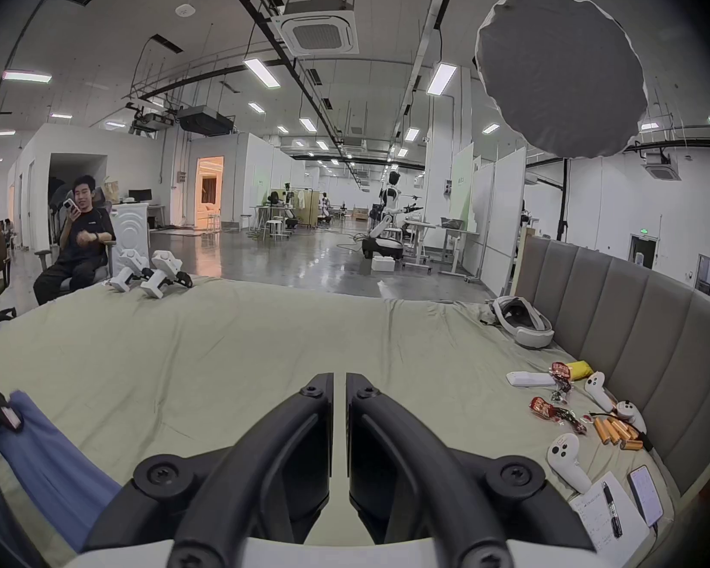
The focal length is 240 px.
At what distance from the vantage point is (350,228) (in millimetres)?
6493

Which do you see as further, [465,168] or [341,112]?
[341,112]

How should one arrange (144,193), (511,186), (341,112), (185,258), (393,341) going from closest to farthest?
(393,341) < (511,186) < (185,258) < (144,193) < (341,112)

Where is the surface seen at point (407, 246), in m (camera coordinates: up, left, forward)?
(0.718, -1.009, 4.591)

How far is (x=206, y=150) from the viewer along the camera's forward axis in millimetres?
5843

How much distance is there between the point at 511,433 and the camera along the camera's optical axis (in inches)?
13.94

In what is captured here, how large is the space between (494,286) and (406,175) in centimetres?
503.6

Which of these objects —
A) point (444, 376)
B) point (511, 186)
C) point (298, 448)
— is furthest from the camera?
point (511, 186)

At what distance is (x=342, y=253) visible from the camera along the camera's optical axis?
4.549 meters

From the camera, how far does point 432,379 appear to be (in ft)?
1.710

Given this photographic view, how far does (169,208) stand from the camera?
5.556 m

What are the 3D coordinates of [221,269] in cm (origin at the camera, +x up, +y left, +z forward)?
(18.7, 182.4, 302.8)

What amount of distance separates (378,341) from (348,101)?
25.009 feet

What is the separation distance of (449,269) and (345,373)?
12.613 ft

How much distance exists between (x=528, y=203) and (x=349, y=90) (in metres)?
6.739

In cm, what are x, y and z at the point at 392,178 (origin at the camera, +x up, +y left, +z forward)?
(181.8, -66.7, 396.9)

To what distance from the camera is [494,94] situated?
77.4cm

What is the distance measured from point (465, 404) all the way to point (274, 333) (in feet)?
1.688

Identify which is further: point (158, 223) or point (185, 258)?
point (158, 223)

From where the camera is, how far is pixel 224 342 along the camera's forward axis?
560 millimetres

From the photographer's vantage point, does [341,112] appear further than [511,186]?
Yes

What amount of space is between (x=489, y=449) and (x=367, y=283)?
2.675 m

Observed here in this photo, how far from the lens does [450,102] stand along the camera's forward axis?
4.774 metres
